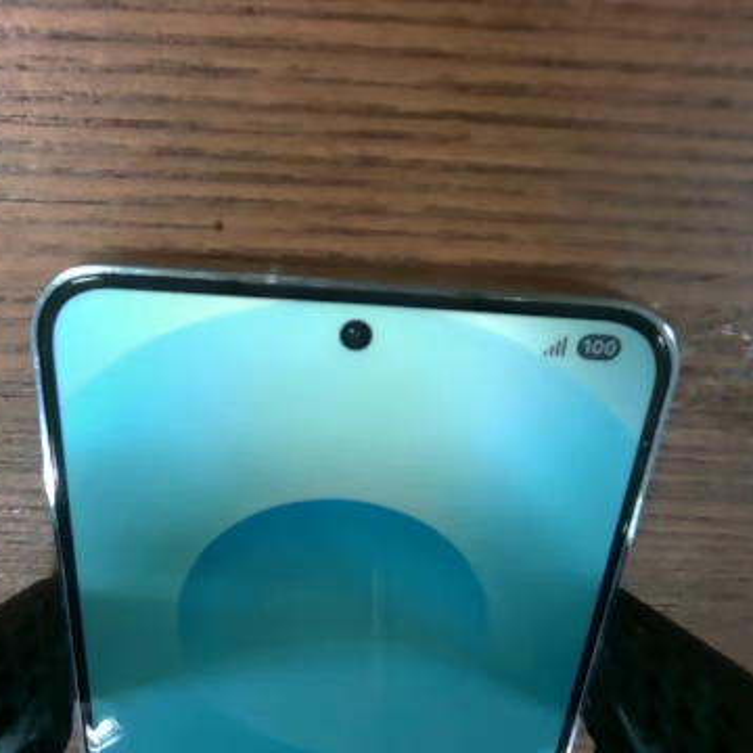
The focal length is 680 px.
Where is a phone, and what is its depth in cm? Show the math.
Position in the image: (348, 457)
Edges: (53, 510), (636, 510)
Span in the image = 636 − 53 = 583 px
Physical span ≈ 6.9 cm
Distance = focal length × physical span / span in the image = 680 × 6.9 / 583 = 8.0 cm
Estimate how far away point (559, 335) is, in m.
0.073
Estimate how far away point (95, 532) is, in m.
0.080
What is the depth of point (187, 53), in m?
0.070
